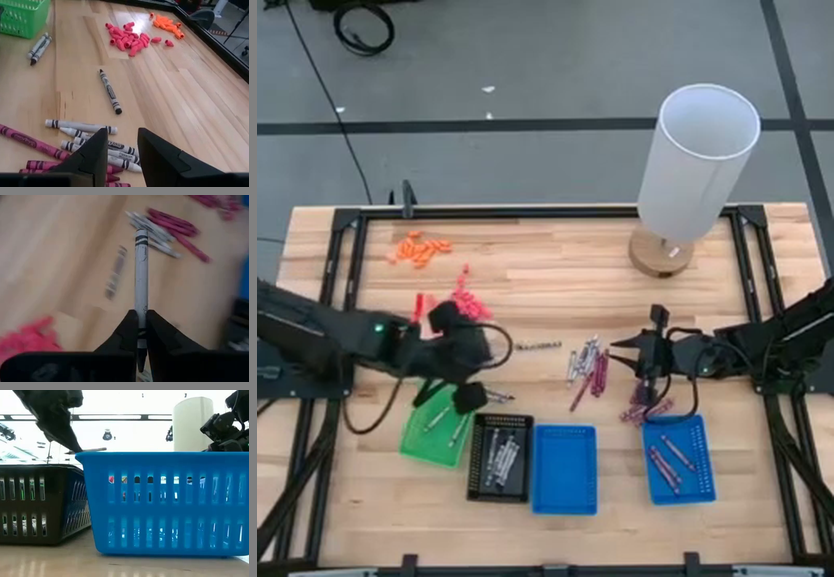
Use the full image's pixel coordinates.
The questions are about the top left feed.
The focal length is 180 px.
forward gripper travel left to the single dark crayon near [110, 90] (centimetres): 15.5
